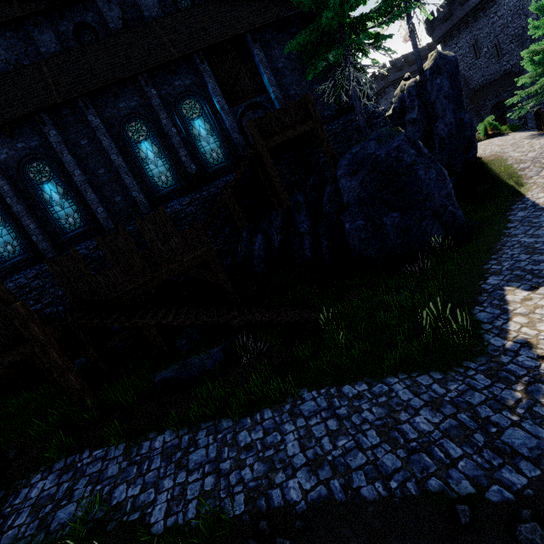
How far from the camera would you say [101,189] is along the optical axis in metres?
13.7

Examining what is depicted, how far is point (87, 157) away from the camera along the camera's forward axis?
1345 cm

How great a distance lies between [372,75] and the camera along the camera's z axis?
45594 mm

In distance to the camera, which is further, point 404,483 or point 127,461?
point 127,461

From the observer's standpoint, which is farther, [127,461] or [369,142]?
[369,142]

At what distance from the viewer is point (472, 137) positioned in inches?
642

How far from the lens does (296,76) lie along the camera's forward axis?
15.3 meters

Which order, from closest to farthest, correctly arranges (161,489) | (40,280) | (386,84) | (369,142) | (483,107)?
(161,489), (369,142), (40,280), (483,107), (386,84)

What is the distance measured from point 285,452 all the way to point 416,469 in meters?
2.46

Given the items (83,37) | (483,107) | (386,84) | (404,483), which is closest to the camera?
(404,483)

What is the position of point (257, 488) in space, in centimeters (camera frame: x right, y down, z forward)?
(-28, 407, 511)

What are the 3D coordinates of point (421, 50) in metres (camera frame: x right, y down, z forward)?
(24.17, -35.87, 44.06)

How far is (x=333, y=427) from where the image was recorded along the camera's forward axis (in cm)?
594

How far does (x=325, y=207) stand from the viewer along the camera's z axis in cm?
1434

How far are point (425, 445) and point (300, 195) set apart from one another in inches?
483

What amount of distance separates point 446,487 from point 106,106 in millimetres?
18319

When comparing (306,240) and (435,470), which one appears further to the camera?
(306,240)

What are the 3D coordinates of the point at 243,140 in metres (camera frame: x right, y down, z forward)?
(-1.53, -7.07, 14.64)

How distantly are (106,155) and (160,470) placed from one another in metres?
14.0

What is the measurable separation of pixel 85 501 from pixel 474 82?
48.8 meters

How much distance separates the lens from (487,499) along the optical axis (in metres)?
4.04

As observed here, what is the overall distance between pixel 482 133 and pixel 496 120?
50.8ft

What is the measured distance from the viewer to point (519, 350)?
6215 mm
